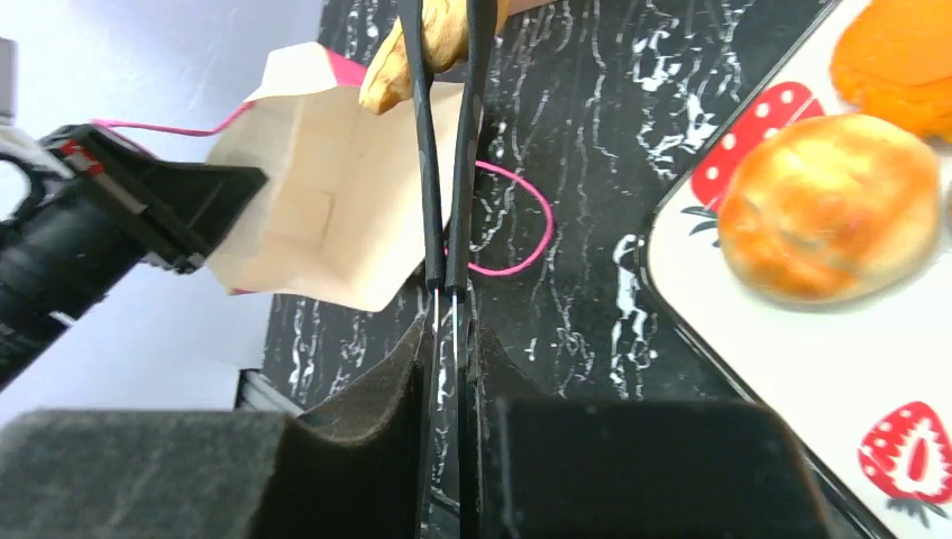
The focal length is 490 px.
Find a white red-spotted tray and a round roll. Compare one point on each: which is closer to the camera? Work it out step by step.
White red-spotted tray: pixel (844, 365), depth ≈ 21.4 cm
Round roll: pixel (831, 208), depth ≈ 19.1 cm
Depths: 19.1 < 21.4
Closer to the camera: round roll
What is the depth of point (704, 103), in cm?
28.7
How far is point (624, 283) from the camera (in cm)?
31.0
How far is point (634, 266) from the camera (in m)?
0.306
